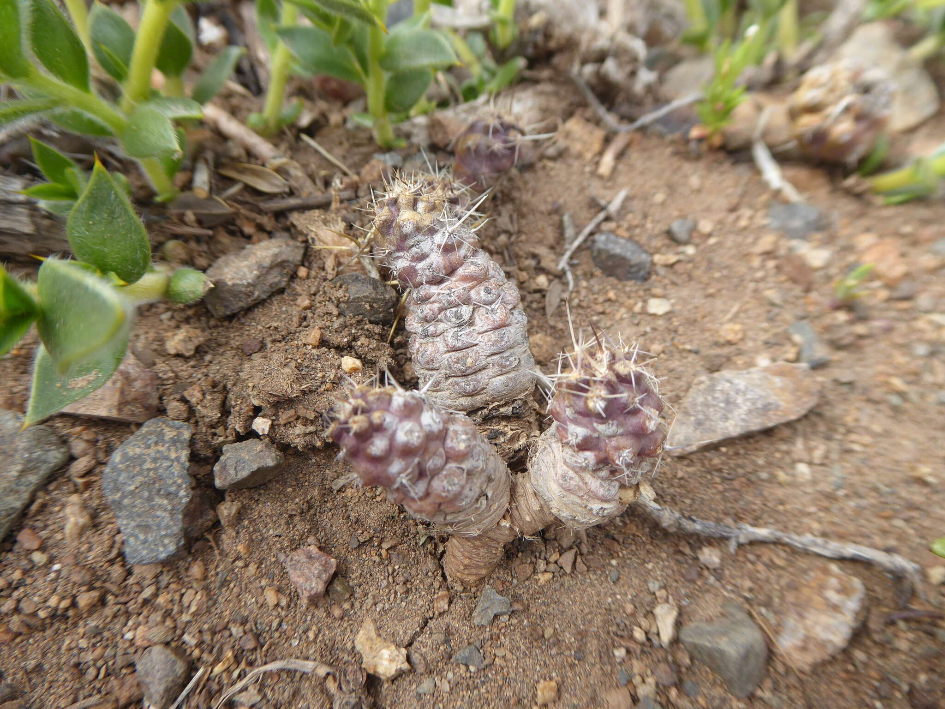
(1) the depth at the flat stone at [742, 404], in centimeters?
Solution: 9.9 cm
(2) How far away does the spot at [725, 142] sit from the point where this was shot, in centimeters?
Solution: 13.2 cm
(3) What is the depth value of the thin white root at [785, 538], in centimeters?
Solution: 8.9 cm
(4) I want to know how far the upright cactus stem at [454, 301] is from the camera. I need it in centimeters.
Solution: 8.8 cm
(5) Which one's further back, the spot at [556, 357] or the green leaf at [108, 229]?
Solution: The spot at [556, 357]
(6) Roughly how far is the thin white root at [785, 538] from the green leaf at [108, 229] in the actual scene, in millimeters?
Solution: 102 mm
